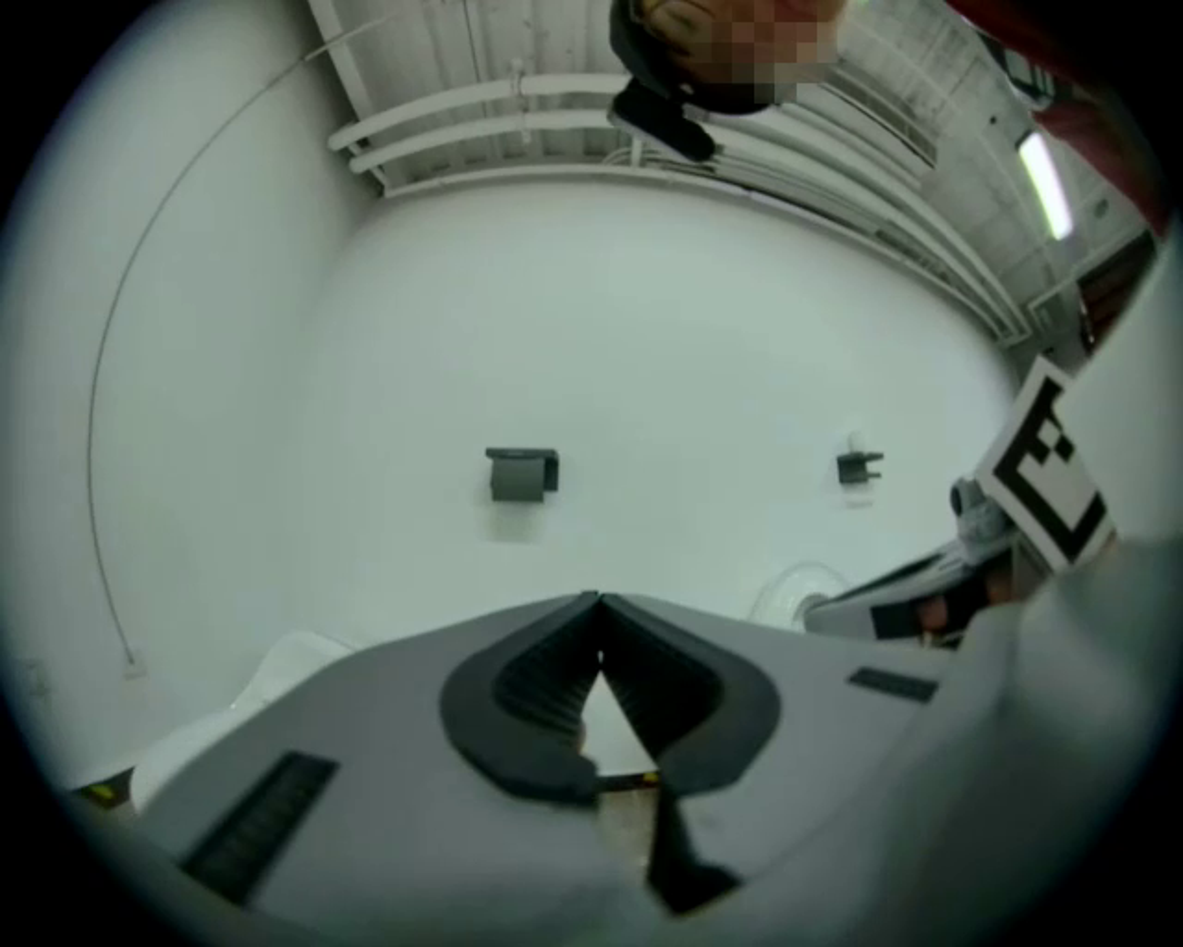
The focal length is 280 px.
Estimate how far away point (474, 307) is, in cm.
83.0
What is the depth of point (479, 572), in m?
0.70
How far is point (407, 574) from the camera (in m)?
0.69
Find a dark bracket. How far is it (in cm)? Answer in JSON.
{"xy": [522, 472], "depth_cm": 65.6}
